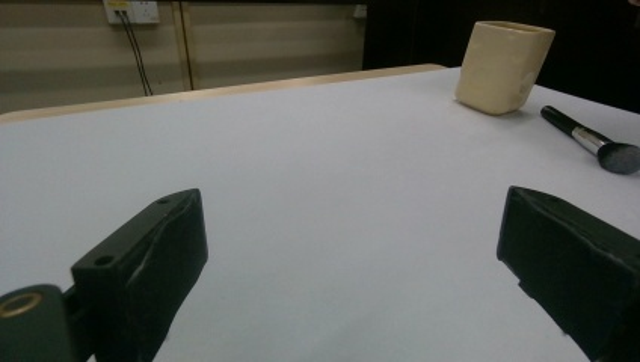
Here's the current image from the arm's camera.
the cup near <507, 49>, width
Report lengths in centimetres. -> 9.8
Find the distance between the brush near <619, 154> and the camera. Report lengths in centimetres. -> 33.4
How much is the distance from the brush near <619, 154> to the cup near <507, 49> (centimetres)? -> 17.0
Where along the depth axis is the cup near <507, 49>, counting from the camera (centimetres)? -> 40.2
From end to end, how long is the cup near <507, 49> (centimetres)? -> 13.8
